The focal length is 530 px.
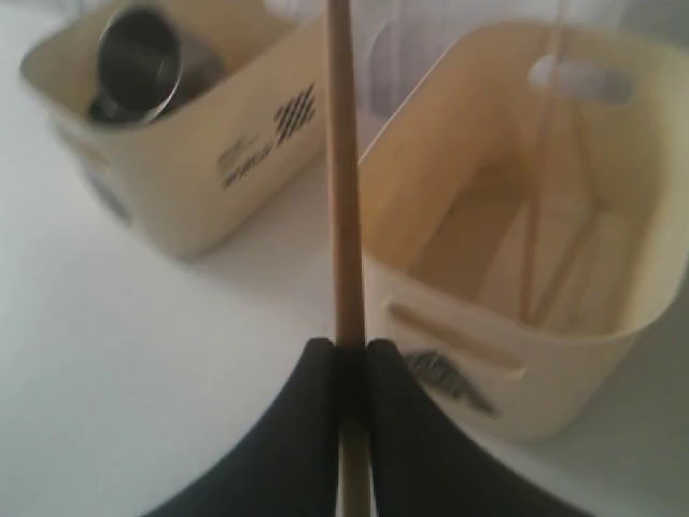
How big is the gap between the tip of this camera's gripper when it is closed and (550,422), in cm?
28.8

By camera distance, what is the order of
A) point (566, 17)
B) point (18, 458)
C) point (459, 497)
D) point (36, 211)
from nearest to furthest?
point (459, 497), point (18, 458), point (566, 17), point (36, 211)

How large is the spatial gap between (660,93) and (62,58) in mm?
492

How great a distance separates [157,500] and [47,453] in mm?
97

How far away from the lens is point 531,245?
480 millimetres

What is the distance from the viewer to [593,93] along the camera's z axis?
43.5 cm

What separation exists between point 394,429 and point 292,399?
19 millimetres

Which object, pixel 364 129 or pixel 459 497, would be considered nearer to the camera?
pixel 459 497

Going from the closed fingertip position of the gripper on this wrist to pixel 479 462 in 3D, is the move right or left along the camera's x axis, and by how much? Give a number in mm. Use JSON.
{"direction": "right", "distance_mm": 19}

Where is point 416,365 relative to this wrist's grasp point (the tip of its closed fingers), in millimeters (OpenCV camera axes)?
(49, 55, 239)

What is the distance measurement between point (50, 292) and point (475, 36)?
0.443m

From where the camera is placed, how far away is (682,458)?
14.41 inches

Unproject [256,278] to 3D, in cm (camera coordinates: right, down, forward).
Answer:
(-8.2, 4.0, 50.1)

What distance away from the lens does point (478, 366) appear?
0.321 m

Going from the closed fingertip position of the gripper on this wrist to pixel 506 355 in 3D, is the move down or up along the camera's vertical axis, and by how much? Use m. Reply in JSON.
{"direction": "down", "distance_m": 0.035}

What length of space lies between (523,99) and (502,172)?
3.03 inches

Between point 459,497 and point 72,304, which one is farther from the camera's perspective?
point 72,304

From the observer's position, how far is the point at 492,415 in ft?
1.202

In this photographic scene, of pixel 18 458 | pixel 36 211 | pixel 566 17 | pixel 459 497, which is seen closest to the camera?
pixel 459 497

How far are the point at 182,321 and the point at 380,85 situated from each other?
348 millimetres

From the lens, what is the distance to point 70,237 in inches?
21.73

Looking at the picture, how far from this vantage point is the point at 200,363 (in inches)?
17.44

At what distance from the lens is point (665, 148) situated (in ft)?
1.278

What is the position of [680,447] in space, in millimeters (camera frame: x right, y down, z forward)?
(234, 147, 371)

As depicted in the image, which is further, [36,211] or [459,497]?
[36,211]

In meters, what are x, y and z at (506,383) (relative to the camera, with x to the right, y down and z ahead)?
(0.099, 0.090, 0.325)

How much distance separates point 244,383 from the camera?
428mm
